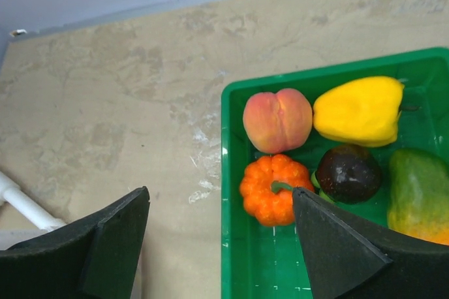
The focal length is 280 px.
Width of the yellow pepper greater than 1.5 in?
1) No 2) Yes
2
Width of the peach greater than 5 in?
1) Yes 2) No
2
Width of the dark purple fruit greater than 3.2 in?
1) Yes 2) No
2
